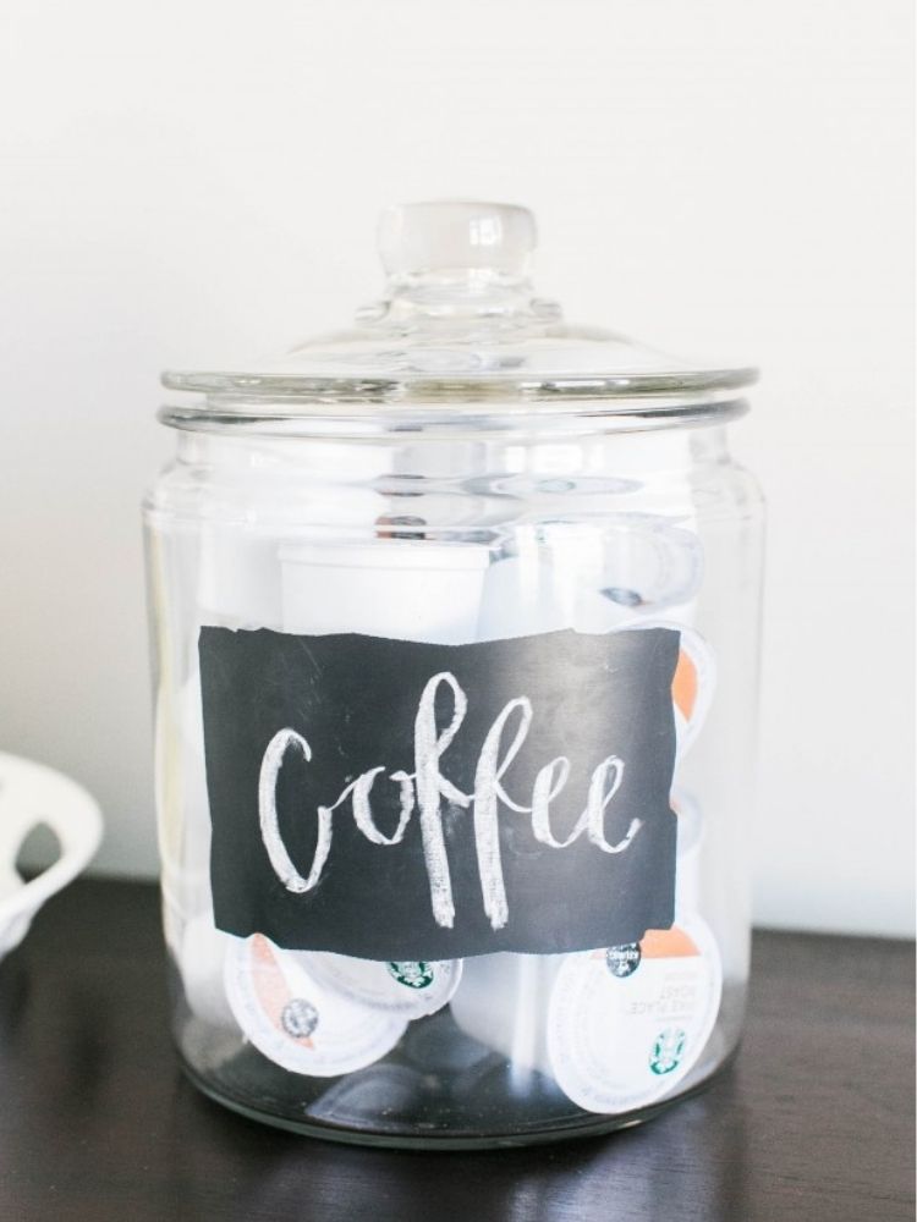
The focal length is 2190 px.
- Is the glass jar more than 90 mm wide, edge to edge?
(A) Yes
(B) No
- A
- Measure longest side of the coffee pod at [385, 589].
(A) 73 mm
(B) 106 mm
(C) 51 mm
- C
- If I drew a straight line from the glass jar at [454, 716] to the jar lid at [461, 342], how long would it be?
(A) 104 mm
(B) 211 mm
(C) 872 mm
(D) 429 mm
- A
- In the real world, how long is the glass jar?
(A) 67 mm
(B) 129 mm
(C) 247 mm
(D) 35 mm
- C
